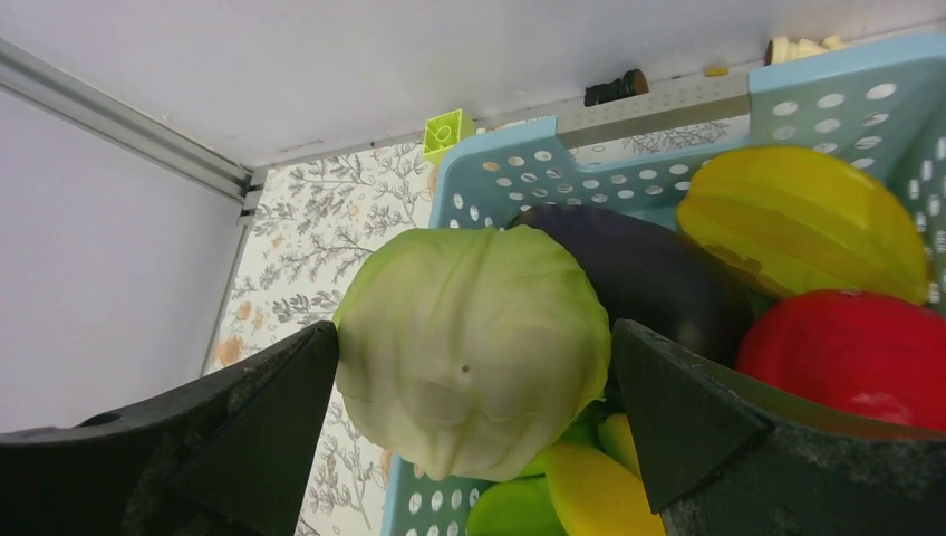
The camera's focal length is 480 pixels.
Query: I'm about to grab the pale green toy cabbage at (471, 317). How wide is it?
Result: roughly 7.7 cm
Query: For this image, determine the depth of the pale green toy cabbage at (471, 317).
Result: 12.9 cm.
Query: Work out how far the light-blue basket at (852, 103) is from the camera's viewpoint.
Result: Close to 18.0 cm.
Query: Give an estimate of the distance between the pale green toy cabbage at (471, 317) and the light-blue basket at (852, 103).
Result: 17.0 cm or so.
